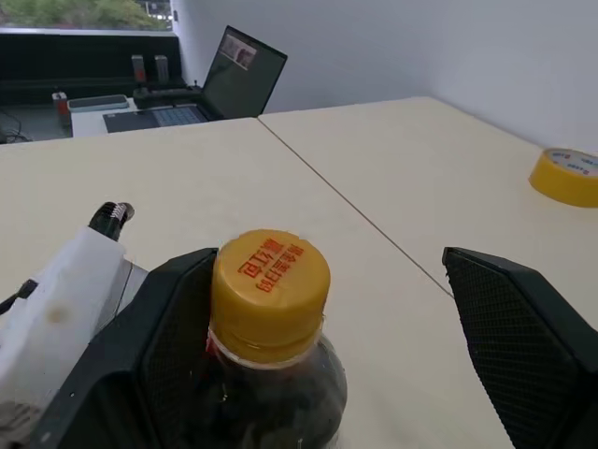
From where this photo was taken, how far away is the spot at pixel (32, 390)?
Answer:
0.067 m
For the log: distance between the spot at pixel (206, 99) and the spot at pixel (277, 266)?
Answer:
0.942 m
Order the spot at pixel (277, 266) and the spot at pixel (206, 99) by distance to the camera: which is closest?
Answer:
the spot at pixel (277, 266)
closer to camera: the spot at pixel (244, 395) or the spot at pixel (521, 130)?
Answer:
the spot at pixel (244, 395)
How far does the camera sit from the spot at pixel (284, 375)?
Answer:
0.094 m
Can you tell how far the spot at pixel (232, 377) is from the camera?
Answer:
0.092 m
